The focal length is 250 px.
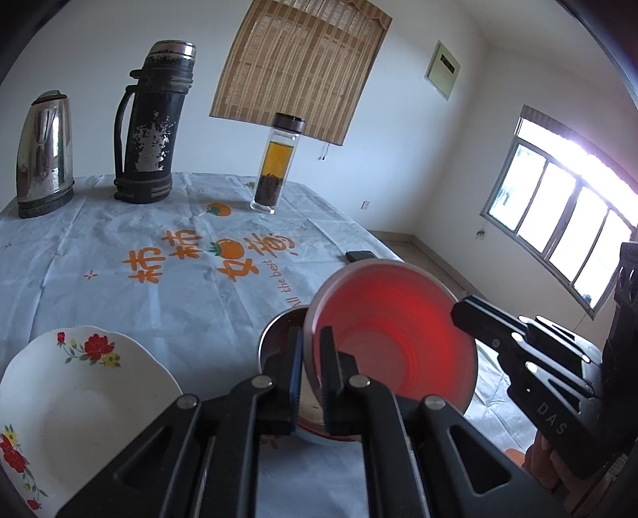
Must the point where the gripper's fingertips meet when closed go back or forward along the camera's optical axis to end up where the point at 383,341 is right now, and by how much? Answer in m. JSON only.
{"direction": "forward", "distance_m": 0.039}

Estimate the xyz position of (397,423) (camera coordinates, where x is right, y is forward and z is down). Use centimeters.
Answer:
(2.4, 5.6, 4.2)

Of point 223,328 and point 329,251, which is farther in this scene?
point 329,251

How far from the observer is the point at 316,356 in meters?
0.115

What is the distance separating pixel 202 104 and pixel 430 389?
6.057 feet

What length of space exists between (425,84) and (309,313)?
2957 millimetres

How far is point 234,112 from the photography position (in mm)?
1406

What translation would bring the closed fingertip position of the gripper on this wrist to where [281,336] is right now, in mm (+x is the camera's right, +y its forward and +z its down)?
(-25, 66, 18)

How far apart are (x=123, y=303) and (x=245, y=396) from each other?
228mm

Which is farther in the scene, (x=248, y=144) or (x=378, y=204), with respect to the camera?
(x=378, y=204)

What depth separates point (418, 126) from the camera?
85.88 inches

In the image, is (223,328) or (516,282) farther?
(516,282)

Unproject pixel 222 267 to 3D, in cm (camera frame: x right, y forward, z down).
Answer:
(-12.1, 31.5, -0.7)

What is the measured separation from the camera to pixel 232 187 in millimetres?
583

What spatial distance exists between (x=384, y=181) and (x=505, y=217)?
1.708 metres

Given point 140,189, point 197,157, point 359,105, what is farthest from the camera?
point 359,105

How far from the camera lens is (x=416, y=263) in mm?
2820

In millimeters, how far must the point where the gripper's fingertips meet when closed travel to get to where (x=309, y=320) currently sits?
14

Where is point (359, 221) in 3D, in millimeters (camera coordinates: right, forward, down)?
(545, 2678, -574)

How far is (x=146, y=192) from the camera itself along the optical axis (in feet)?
1.234

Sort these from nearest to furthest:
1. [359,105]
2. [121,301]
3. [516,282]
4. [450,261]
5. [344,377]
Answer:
[344,377] → [121,301] → [359,105] → [516,282] → [450,261]

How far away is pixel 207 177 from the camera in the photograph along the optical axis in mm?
598

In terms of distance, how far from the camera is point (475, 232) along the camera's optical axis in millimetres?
2635

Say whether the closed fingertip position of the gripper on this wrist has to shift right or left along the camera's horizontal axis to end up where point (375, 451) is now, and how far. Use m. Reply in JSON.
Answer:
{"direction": "right", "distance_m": 0.016}

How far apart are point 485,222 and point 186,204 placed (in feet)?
10.787

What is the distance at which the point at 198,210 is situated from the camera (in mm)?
428

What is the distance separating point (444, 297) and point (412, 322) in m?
0.030
